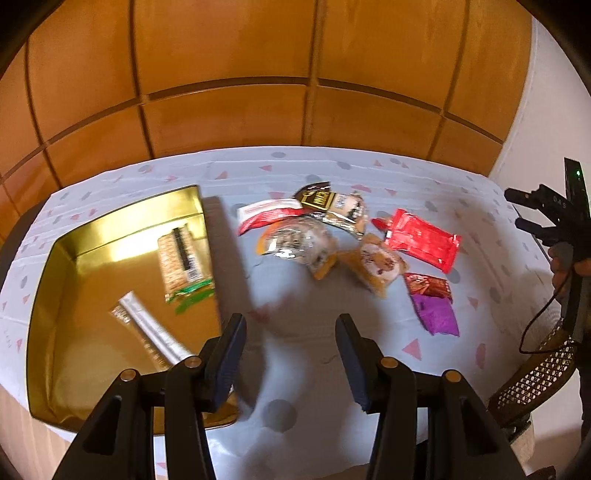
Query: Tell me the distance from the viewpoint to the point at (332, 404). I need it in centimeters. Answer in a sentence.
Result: The point at (332, 404) is at a depth of 16.6cm.
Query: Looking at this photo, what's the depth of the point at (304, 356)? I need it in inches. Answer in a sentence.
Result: From where the picture was taken, the point at (304, 356) is about 7.7in away.
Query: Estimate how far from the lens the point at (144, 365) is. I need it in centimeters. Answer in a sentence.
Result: Along the camera's viewing axis, the point at (144, 365) is 17.2cm out.
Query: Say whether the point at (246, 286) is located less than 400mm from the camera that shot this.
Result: Yes.
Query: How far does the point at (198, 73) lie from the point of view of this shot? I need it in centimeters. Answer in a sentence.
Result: Relative to the camera, the point at (198, 73) sits at a depth of 32.0cm.
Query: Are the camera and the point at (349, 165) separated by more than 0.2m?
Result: Yes.
